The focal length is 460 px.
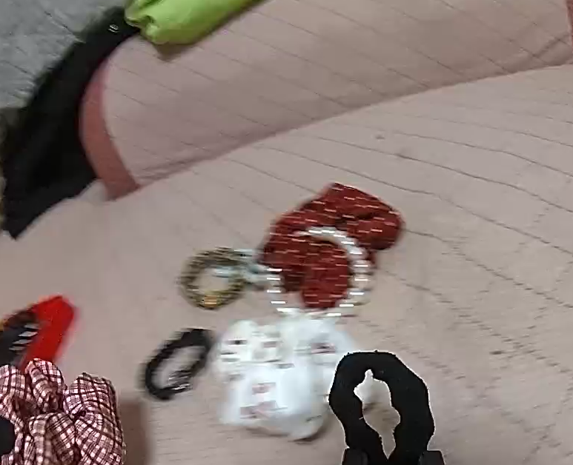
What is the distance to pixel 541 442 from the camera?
0.490 feet

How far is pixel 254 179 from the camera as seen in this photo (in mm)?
465

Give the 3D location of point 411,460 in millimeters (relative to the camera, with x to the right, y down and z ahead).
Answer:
(30, 57, 101)

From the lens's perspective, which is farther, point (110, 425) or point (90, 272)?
point (90, 272)

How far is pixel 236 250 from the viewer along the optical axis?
0.358m

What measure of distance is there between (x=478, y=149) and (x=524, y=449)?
25.0 centimetres

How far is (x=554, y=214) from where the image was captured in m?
0.247

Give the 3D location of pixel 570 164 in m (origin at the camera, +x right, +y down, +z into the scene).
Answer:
(0.195, -0.059, 0.280)

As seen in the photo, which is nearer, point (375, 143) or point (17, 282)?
point (375, 143)

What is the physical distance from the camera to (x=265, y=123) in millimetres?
588

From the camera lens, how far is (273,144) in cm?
52.4

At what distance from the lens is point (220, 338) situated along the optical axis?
0.298 m

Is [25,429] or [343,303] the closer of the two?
[25,429]

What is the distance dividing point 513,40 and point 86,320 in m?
0.539

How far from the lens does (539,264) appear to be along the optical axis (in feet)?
0.733

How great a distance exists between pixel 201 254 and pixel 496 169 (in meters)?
0.234

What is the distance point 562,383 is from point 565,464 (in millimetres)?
40

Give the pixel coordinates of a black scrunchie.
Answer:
[384, 417]
